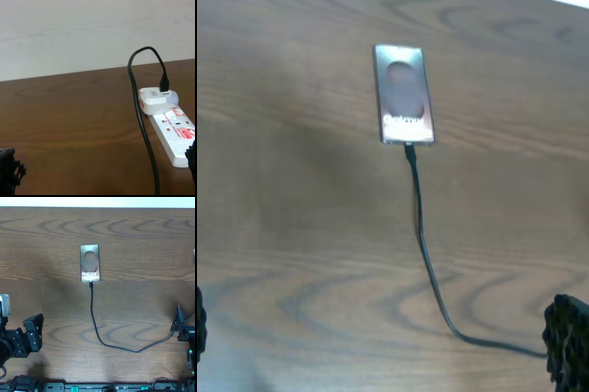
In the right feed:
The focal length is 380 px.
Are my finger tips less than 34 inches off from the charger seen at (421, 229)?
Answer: Yes
